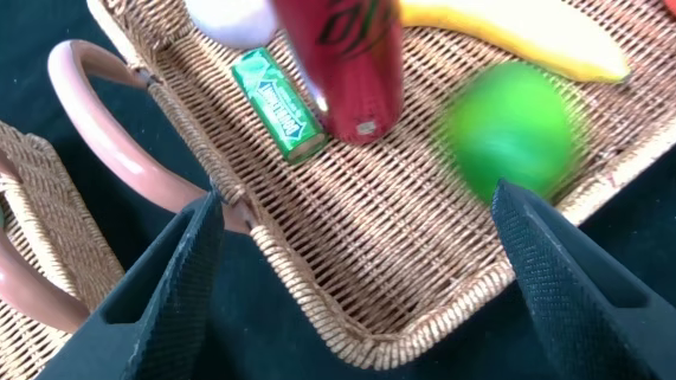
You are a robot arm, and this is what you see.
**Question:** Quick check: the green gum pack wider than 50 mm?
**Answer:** No

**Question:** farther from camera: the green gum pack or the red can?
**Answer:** The green gum pack

